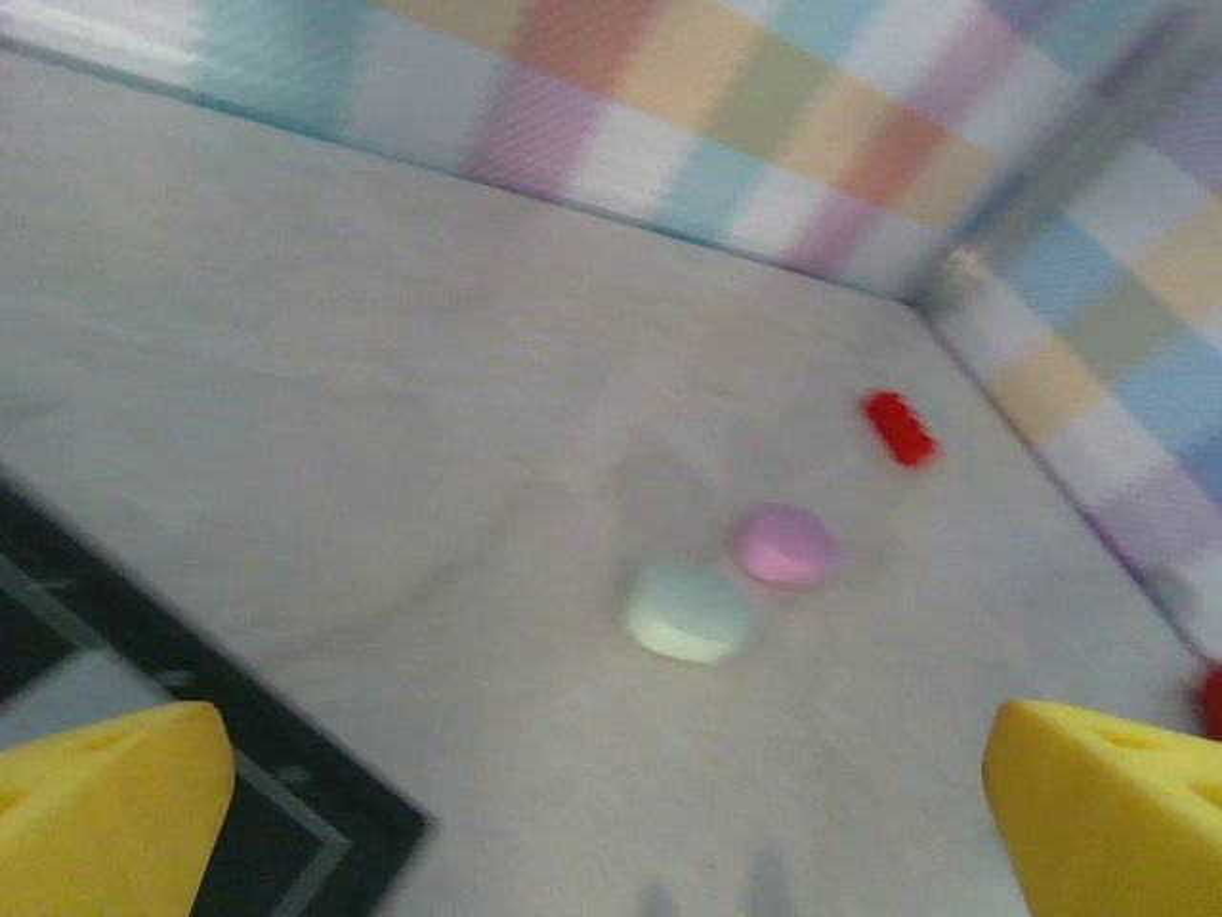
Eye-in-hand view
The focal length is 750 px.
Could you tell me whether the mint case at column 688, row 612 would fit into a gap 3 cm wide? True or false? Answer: False.
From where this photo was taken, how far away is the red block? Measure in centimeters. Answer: Approximately 58.3 cm.
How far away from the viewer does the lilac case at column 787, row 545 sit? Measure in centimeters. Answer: Depth: 39.1 cm.
